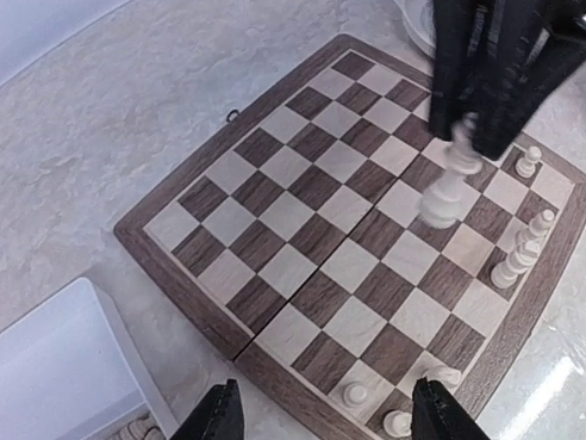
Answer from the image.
| the chessboard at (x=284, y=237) L/R of the fingertips | Left. |
| remaining fingertip advance to the chessboard | 18.7 cm. |
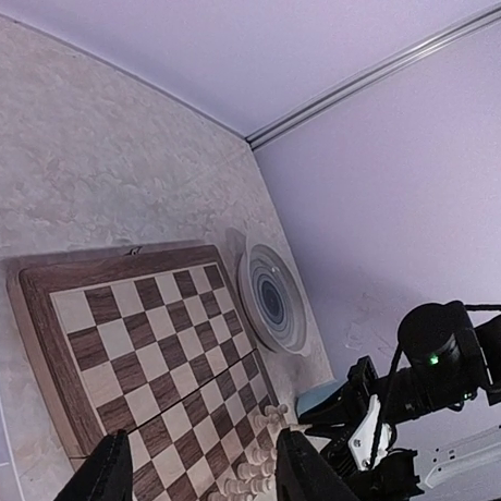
| the chessboard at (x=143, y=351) L/R of the fingertips | Left. |
| remaining fingertip advance to the chessboard | 19.6 cm. |
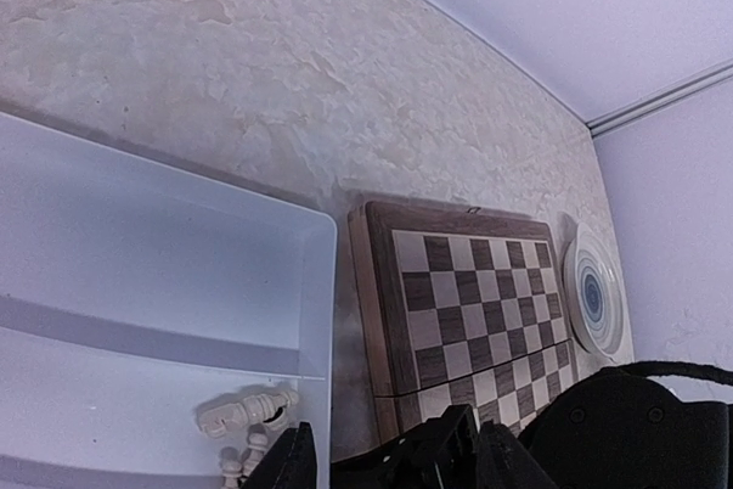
| the white tray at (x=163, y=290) L/R of the fingertips | Left. |
| remaining fingertip advance to the chessboard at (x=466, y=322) | 22.1 cm. |
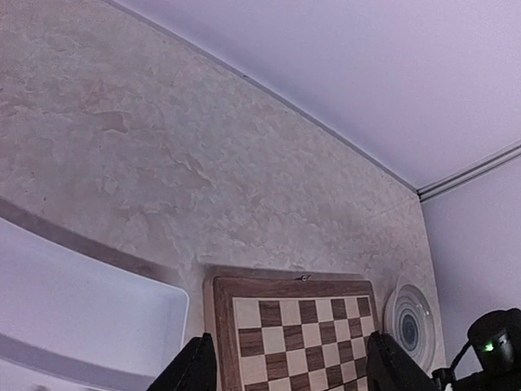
| the white tray at (x=75, y=318) L/R of the fingertips | Left. |
| remaining fingertip advance to the white tray at (x=75, y=318) | 9.2 cm. |
